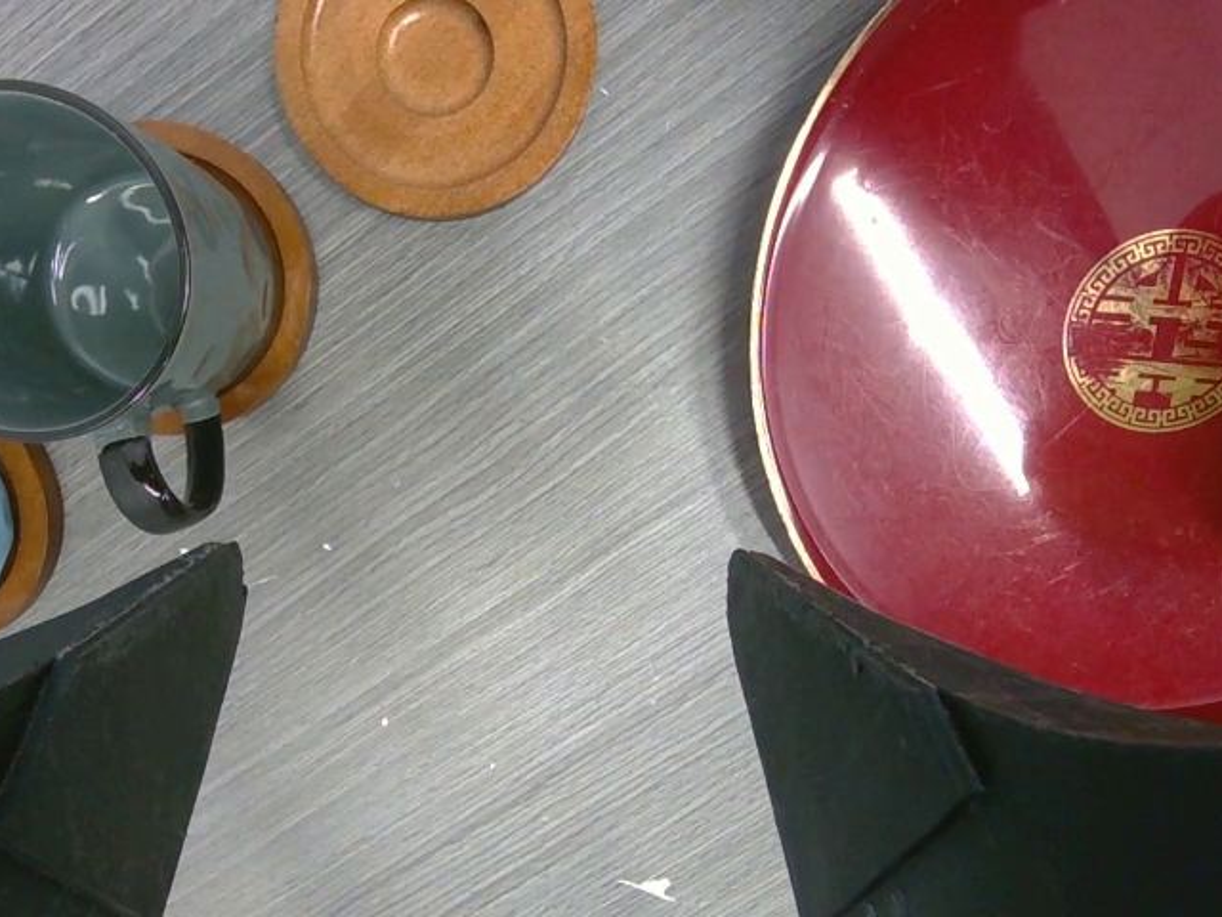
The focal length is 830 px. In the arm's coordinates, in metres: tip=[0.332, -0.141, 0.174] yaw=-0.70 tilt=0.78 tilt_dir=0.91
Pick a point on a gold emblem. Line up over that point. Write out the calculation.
Gold emblem: pixel (1167, 319)
Where the gripper would land: (508, 472)
Gap right in the image ≈ 0.231 m
Gap up in the image ≈ 0.055 m
Image right, in the arm's axes = (cos(yaw), sin(yaw)) = (cos(-0.70), sin(-0.70)) = (0.765, -0.644)
Image up, in the arm's axes = (-sin(yaw), cos(yaw)) = (0.644, 0.765)
Move = gap right × image right + gap up × image up = 0.231 × (0.765, -0.644) + 0.055 × (0.644, 0.765) = (0.212, -0.107) m
Target = tip + move = (0.332, -0.141) + (0.212, -0.107) = (0.544, -0.248) m
Length of the move = √(0.212² + (-0.107)²) = 0.237 m
Lined up already (within 0.02 m)? 0.237 ≥ 0.02, so no
